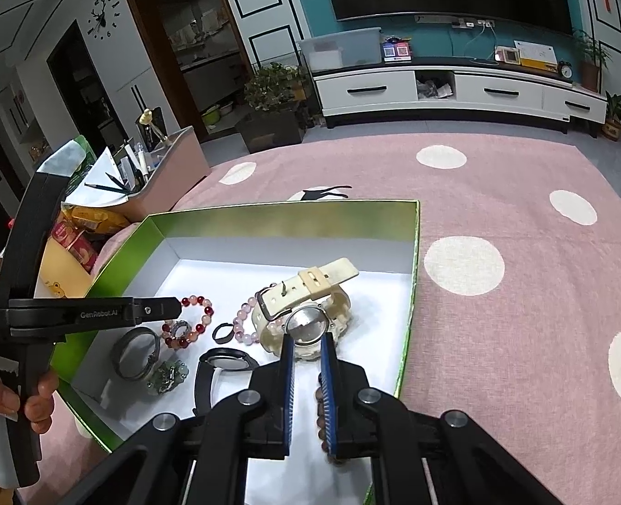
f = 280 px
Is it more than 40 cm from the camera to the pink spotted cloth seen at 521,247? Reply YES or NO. NO
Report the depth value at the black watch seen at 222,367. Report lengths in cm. Looks like 18.9 cm.
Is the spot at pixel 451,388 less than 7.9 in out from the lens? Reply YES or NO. YES
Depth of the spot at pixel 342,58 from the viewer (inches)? About 54.4 in from the camera.
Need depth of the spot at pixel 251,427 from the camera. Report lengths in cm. About 6.7 cm from the camera.
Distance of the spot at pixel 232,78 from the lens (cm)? Close to 307.0 cm.
